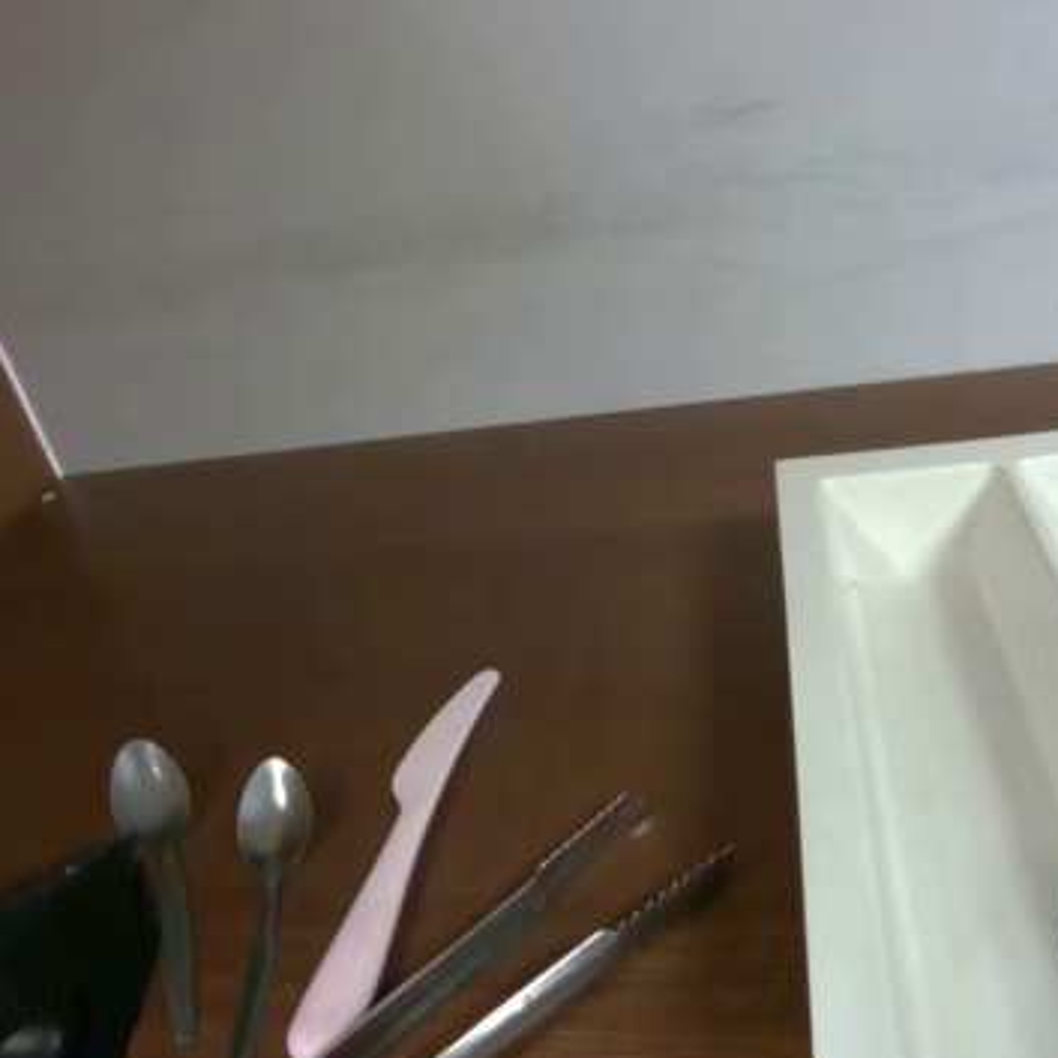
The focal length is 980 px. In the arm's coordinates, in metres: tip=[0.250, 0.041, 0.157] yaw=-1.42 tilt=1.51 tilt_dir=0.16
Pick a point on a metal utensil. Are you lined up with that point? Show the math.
Metal utensil: pixel (606, 945)
Spot straight below the gripper: below the picture
Error right in the picture: about -0.032 m
Error up in the picture: about 0.120 m
Picture right, in the arm's axes = (cos(yaw), sin(yaw)) = (cos(-1.42), sin(-1.42)) = (0.150, -0.989)
Picture up, in the arm's axes = (-sin(yaw), cos(yaw)) = (0.989, 0.150)
Move = error right * picture right + error up * picture up = -0.032 * (0.150, -0.989) + 0.120 * (0.989, 0.150) = (0.114, 0.050) m
Target = tip + move = (0.250, 0.041) + (0.114, 0.050) = (0.364, 0.091) m
Distance to move = sqrt(0.114^2 + 0.050^2) = 0.124 m
Lined up (within 0.02 m)? 0.124 >= 0.02, so no
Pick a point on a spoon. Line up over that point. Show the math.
Spoon: pixel (274, 807)
Spot straight below the gripper: below the picture
Error right in the picture: about -0.148 m
Error up in the picture: about 0.181 m
Picture right, in the arm's axes = (cos(yaw), sin(yaw)) = (cos(-1.42), sin(-1.42)) = (0.150, -0.989)
Picture up, in the arm's axes = (-sin(yaw), cos(yaw)) = (0.989, 0.150)
Move = error right * picture right + error up * picture up = -0.148 * (0.150, -0.989) + 0.181 * (0.989, 0.150) = (0.157, 0.174) m
Target = tip + move = (0.250, 0.041) + (0.157, 0.174) = (0.407, 0.215) m
Distance to move = sqrt(0.157^2 + 0.174^2) = 0.234 m
Lined up to begin with (within 0.02 m)? 0.234 >= 0.02, so no
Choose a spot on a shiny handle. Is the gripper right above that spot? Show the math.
Shiny handle: pixel (253, 993)
Spot straight below the gripper: below the picture
Error right in the picture: about -0.141 m
Error up in the picture: about 0.121 m
Picture right, in the arm's axes = (cos(yaw), sin(yaw)) = (cos(-1.42), sin(-1.42)) = (0.150, -0.989)
Picture up, in the arm's axes = (-sin(yaw), cos(yaw)) = (0.989, 0.150)
Move = error right * picture right + error up * picture up = -0.141 * (0.150, -0.989) + 0.121 * (0.989, 0.150) = (0.099, 0.158) m
Target = tip + move = (0.250, 0.041) + (0.099, 0.158) = (0.349, 0.199) m
Distance to move = sqrt(0.099^2 + 0.158^2) = 0.186 m
Lined up (within 0.02 m)? 0.186 >= 0.02, so no
